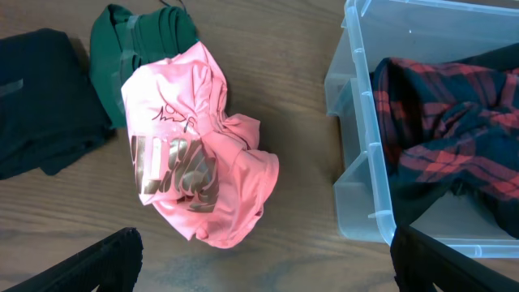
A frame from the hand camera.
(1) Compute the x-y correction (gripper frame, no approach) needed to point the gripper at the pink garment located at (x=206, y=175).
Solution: 5.5 cm left; 7.0 cm down
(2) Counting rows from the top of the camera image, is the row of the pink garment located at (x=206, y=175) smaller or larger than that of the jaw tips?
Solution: smaller
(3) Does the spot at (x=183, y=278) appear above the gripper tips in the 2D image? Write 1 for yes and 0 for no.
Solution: 0
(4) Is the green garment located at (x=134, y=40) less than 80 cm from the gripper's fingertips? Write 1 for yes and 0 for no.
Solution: 1
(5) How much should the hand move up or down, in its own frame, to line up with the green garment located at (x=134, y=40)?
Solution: 4.6 cm up
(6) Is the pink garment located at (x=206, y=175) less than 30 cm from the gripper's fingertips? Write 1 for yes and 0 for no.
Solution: 1
